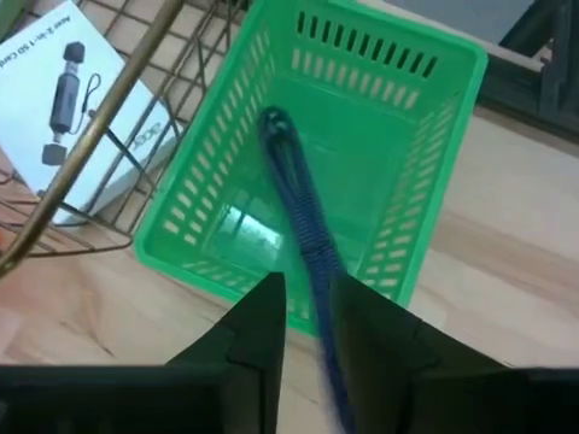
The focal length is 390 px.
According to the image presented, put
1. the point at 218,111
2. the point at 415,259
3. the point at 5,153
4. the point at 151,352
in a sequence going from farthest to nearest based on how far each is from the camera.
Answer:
the point at 5,153 > the point at 151,352 > the point at 218,111 > the point at 415,259

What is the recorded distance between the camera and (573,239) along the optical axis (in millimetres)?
223

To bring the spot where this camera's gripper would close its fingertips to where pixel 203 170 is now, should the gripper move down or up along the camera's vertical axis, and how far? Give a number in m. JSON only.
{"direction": "up", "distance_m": 0.042}

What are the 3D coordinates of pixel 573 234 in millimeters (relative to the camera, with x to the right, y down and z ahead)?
(158, 10, 224)

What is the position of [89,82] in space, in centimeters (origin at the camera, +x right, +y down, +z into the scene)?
(-11.3, -7.6, 21.5)

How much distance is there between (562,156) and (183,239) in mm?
220

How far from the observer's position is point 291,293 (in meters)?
0.210

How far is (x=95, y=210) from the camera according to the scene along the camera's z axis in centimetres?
21.4

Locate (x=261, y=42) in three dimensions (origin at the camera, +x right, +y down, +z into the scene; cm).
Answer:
(-1.5, -8.8, 19.8)

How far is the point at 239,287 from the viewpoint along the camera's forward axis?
16.9cm

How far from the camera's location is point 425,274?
21.7 centimetres

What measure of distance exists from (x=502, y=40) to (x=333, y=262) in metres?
0.182

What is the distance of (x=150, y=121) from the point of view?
0.213 metres

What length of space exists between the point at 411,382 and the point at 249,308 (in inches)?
1.37

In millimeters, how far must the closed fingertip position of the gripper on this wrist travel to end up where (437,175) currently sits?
90

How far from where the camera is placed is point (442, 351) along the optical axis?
6.4 centimetres

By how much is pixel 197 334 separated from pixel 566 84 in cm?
23.9

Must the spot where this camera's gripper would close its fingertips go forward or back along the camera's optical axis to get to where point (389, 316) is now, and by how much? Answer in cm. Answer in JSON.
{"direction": "back", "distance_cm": 3.1}

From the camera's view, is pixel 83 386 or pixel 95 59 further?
pixel 95 59

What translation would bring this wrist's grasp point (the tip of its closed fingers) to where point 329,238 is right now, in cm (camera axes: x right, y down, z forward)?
(1.6, -0.8, 9.8)

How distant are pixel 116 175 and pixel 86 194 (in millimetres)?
19

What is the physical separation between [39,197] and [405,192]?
20.7cm

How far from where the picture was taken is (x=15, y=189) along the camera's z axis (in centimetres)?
22.2

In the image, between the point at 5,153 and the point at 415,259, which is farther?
the point at 5,153

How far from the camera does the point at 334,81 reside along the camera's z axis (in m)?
0.231

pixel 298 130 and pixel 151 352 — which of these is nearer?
pixel 151 352

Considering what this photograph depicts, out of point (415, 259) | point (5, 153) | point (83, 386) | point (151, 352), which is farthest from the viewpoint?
point (5, 153)
